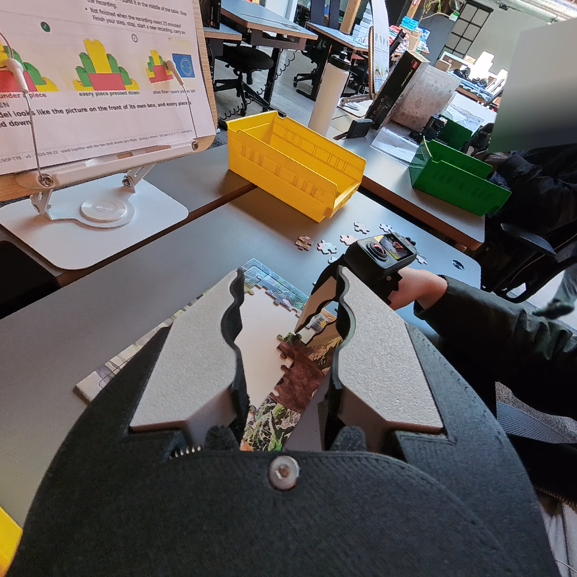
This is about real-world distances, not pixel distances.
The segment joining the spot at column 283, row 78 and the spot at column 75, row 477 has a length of 5483 millimetres.
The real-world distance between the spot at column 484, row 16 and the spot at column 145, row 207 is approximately 7379 millimetres.
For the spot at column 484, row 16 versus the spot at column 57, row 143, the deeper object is the spot at column 484, row 16.
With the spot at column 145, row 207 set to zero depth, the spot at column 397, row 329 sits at -376 millimetres.
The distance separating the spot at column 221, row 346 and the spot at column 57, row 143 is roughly 315 millimetres.
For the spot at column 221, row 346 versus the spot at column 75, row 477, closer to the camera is the spot at column 75, row 477.
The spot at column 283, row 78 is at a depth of 4296 millimetres.
